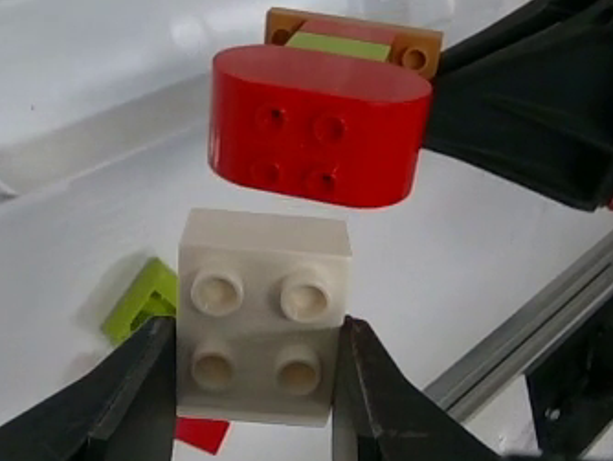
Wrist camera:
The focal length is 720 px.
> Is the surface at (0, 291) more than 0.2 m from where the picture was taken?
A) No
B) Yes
B) Yes
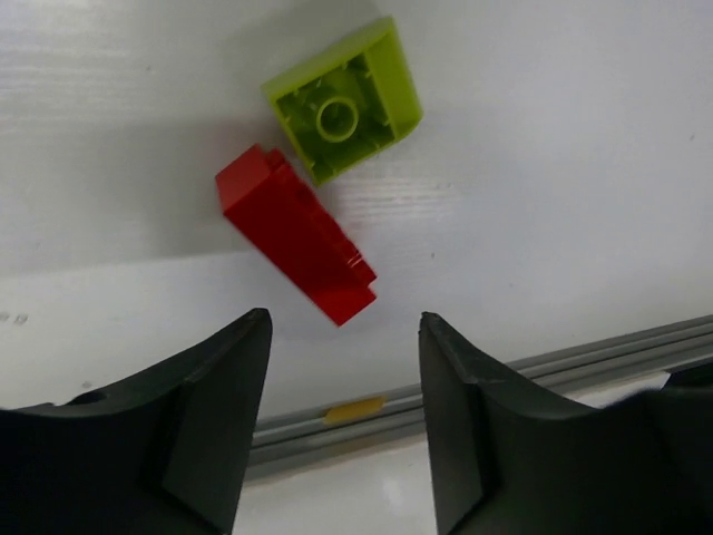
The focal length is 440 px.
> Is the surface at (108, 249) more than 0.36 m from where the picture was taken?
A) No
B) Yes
A) No
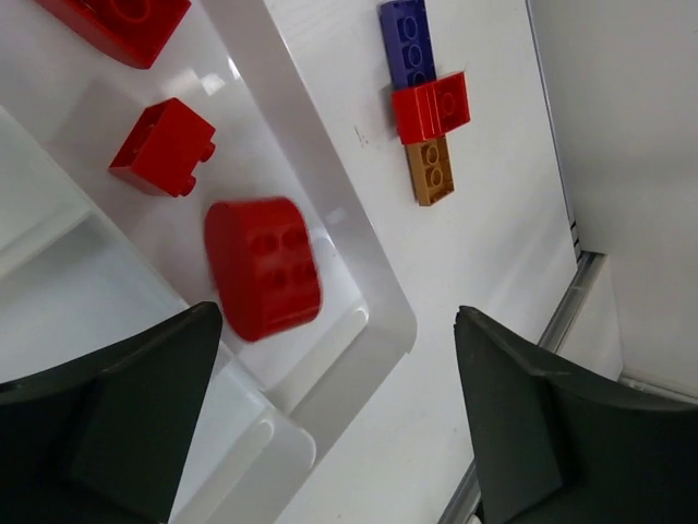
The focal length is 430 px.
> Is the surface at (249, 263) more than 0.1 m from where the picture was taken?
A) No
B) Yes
B) Yes
